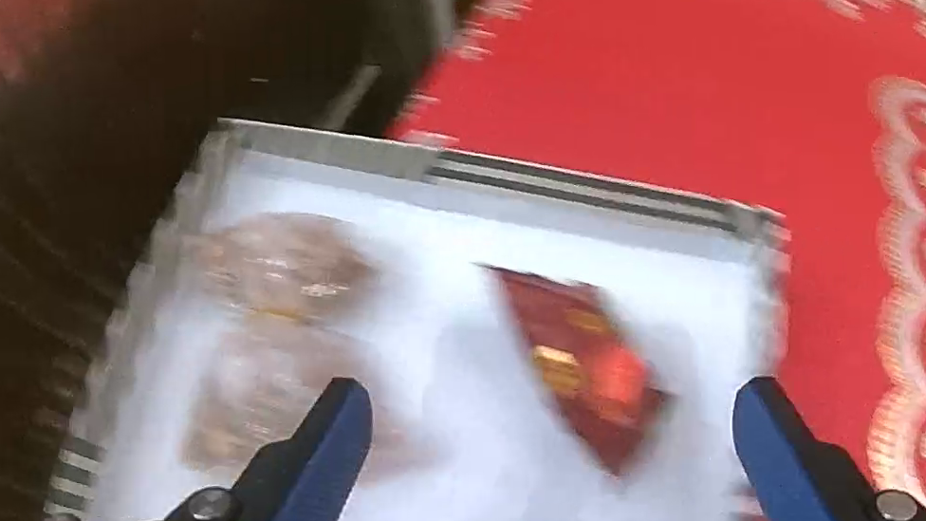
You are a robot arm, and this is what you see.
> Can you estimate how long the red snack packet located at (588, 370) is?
6.4 centimetres
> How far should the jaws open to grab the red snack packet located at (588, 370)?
2.8 centimetres
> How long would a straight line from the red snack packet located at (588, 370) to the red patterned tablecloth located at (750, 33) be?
22.5 centimetres
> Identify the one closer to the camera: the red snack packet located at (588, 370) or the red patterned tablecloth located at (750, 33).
The red snack packet
